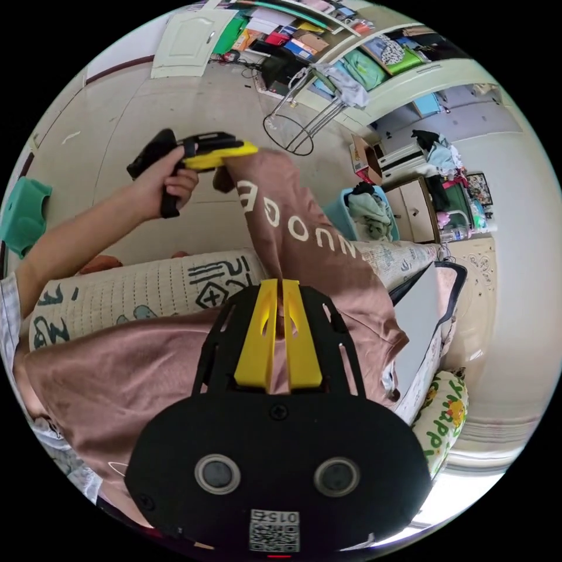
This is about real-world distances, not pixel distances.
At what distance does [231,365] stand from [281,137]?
1.37 metres

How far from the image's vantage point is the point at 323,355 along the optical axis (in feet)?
0.22

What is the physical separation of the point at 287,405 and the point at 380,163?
2.05m

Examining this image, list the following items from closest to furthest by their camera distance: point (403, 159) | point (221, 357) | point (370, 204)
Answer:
point (221, 357), point (370, 204), point (403, 159)

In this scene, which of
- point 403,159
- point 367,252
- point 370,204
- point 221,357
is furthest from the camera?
point 403,159

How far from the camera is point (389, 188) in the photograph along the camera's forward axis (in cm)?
125.9

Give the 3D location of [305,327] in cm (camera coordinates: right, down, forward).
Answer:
(1.4, 2.2, 8.2)

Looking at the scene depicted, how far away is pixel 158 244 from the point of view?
62.9 cm

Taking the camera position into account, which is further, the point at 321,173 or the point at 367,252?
the point at 321,173

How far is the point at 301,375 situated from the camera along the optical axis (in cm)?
6.1

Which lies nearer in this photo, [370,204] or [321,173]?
[370,204]

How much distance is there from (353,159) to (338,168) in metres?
0.34

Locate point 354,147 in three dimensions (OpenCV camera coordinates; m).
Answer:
(0.736, -1.329, 1.197)

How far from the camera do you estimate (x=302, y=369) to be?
0.06 m

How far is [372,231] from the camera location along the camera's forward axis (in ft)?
2.79

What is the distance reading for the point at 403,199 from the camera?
113.8 cm

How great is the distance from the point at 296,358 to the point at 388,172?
1924mm

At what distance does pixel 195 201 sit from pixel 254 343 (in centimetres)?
86.5

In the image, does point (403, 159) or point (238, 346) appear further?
point (403, 159)

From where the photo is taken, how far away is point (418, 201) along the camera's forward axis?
1021 mm

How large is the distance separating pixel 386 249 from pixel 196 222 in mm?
816

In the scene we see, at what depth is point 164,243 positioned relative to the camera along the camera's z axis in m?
0.64

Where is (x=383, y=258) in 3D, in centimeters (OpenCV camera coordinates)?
(33.4, -8.2, 47.0)
